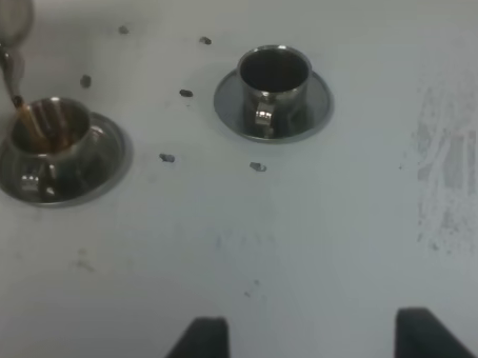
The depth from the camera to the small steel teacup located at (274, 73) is 0.500 m.
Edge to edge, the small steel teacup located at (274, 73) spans 0.054 m.
